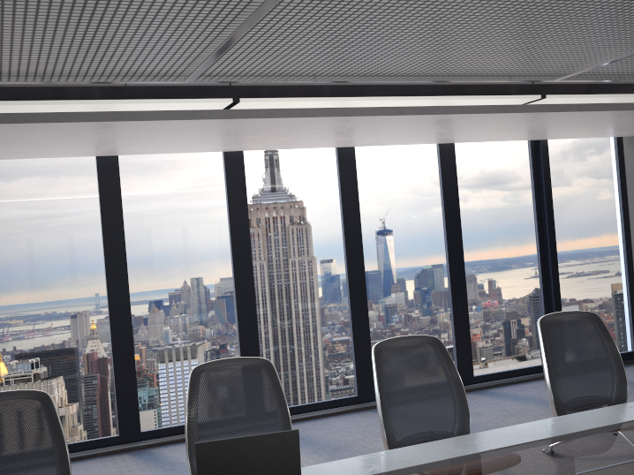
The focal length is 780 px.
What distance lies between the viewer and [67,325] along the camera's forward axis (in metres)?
6.65

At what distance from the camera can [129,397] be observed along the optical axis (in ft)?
22.4

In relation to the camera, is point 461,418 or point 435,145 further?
point 435,145

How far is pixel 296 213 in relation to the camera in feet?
24.6

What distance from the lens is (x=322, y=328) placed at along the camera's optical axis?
24.8ft

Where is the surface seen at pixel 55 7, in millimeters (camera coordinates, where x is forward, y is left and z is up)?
(1913, 643, 565)

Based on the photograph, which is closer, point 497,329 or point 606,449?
point 606,449

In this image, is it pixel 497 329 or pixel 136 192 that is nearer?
pixel 136 192

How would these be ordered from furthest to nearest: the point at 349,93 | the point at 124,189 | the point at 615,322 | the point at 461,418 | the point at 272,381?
the point at 615,322 > the point at 124,189 > the point at 349,93 > the point at 461,418 > the point at 272,381

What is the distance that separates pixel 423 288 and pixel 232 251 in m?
2.05

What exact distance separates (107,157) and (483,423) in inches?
157

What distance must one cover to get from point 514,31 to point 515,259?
20.1ft

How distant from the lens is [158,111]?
5052 mm

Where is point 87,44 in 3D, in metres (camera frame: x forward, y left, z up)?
(2.27, 0.67, 0.56)

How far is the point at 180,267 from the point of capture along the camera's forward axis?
704 cm

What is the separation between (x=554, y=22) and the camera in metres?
2.49

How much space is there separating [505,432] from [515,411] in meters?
3.67

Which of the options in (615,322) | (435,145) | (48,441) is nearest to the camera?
(48,441)

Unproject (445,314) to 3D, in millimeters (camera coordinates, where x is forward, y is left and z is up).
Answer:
(8081, -1321, -795)

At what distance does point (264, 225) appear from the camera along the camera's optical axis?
736 centimetres

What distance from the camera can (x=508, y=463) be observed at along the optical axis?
3111 millimetres

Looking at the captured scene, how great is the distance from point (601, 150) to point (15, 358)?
649 cm

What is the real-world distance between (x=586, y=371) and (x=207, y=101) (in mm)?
2508
